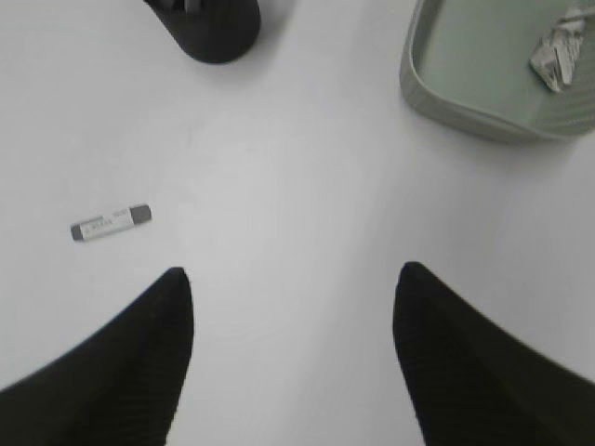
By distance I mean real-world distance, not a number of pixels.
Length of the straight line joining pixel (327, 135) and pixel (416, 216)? That's roughly 104 millimetres.
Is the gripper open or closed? The gripper is open.
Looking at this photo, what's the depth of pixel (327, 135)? About 396 millimetres.
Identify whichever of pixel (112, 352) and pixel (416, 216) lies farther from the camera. Pixel (416, 216) lies farther out.
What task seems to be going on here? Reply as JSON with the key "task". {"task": "tidying up a table"}
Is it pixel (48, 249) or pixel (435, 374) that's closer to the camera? Closer: pixel (435, 374)
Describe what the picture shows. Two dark gripper fingers are over a white surface with a small white and dark bar, a black object at the top edge, and a grey-green container holding a small crumpled piece of something pale.
